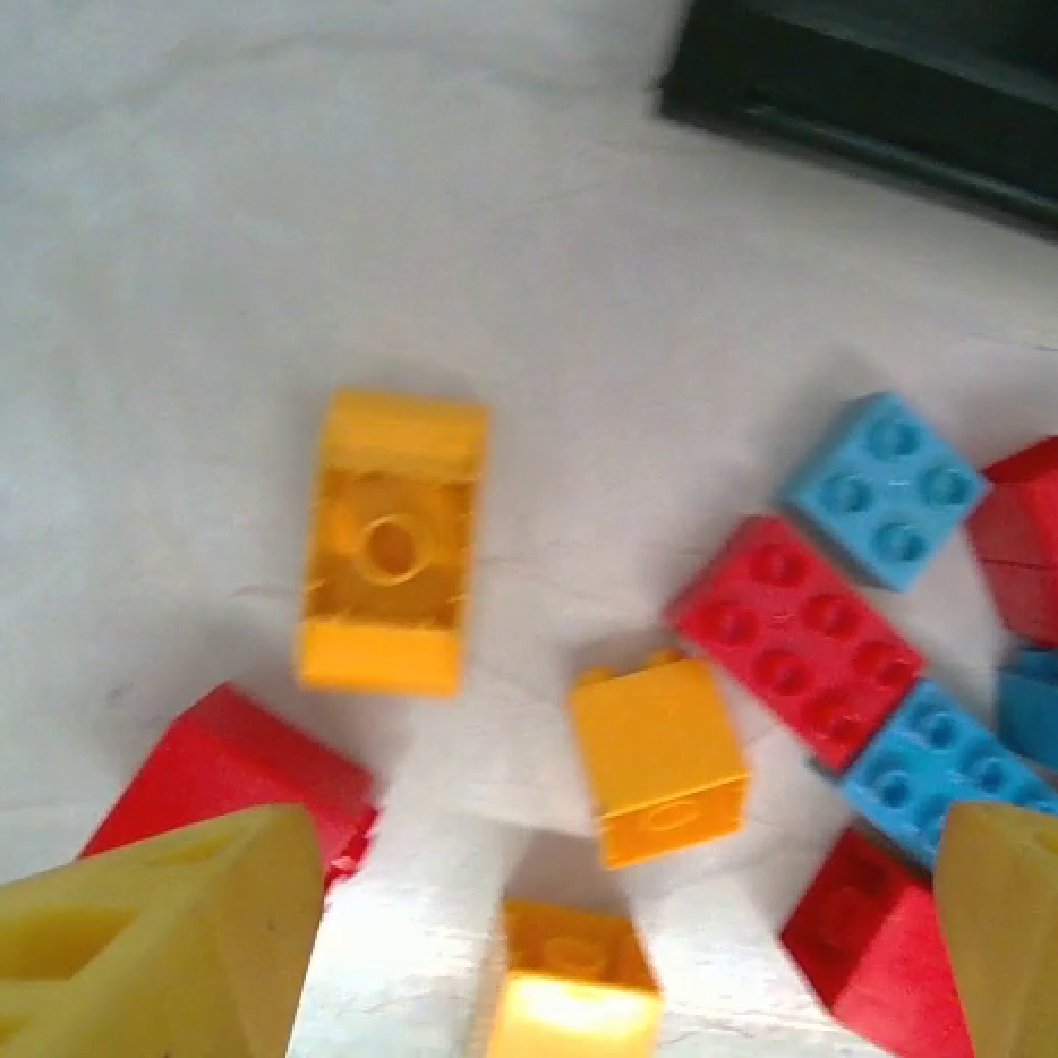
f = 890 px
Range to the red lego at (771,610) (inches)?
about 7.4 in

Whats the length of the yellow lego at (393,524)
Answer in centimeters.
about 5.9 cm

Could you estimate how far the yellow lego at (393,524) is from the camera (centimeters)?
about 17.3 cm

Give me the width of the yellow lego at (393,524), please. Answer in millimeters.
about 30 mm

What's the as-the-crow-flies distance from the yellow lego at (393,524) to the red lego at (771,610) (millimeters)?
about 80 mm

